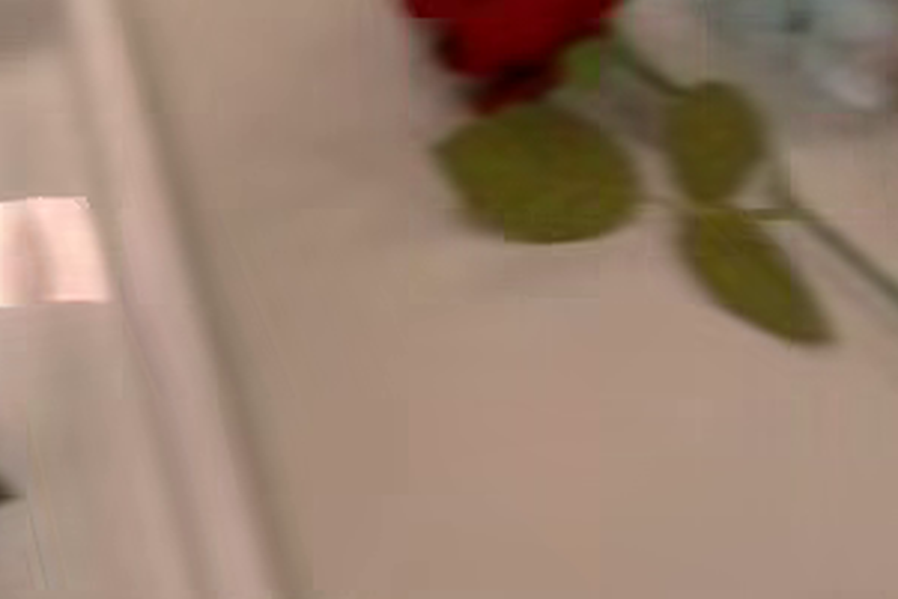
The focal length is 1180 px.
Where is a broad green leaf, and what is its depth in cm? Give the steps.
Position in the image: (526, 171)
Edges: (474, 210), (612, 140)
Size in the image = sqrt((612 - 474)^2 + (210 - 140)^2) = 155 px
Real size ≈ 5.2 cm
Distance = focal length * real size / size in the image = 1180 * 5.2 / 155 = 39.6 cm
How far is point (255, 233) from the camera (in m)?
0.359
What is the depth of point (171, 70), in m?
0.376
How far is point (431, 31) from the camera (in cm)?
39.7
